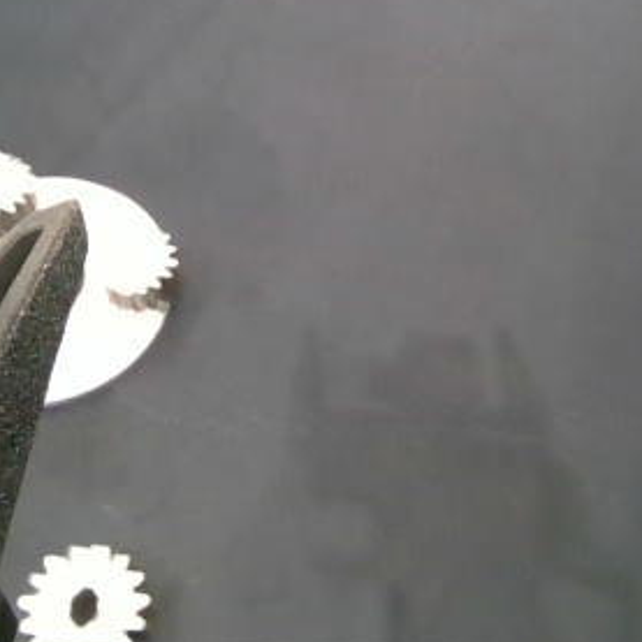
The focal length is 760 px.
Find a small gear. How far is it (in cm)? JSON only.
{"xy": [86, 603], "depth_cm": 34.3}
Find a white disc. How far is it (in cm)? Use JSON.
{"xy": [112, 332], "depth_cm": 40.4}
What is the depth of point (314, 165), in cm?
48.2
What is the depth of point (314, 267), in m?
0.443
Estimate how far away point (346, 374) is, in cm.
41.0
